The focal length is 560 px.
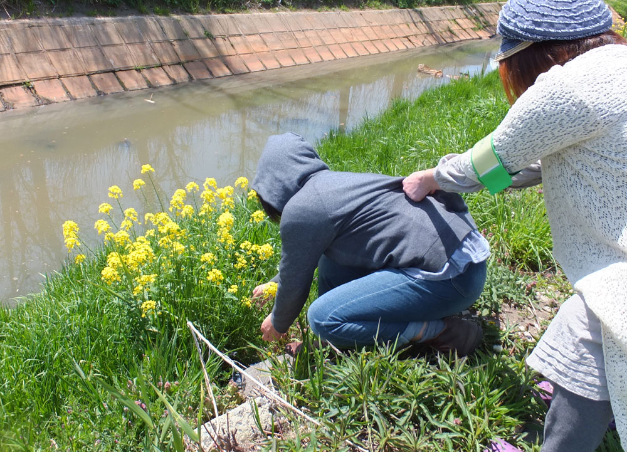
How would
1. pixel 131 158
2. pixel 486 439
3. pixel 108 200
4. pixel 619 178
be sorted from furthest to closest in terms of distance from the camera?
pixel 131 158 → pixel 108 200 → pixel 486 439 → pixel 619 178

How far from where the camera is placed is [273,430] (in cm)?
191

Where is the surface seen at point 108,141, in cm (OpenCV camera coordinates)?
(-235, -97, 639)

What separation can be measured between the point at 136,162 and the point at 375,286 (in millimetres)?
4404

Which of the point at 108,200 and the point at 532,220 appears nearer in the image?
the point at 532,220

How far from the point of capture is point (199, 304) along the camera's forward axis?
244cm

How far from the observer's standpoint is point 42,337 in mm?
2398

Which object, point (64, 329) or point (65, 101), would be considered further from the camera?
point (65, 101)

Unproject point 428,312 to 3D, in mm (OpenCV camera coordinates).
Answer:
(441, 331, 2143)

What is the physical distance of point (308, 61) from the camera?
10.8 metres

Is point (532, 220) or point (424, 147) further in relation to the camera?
point (424, 147)

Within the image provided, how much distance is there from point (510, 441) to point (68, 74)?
23.2ft

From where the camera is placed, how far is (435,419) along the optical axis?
6.21 feet

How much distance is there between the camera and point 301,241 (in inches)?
80.7

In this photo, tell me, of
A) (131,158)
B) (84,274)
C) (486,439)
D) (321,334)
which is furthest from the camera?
(131,158)

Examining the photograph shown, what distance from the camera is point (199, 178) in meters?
5.50

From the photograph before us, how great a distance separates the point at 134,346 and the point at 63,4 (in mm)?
7249

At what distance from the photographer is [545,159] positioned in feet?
5.58

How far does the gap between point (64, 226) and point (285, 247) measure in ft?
3.85

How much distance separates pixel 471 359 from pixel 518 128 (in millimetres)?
1062

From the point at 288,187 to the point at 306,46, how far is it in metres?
9.56

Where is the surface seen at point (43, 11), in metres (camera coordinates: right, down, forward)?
(-3.70, -2.94, 7.66)

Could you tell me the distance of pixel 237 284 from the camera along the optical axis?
2660mm
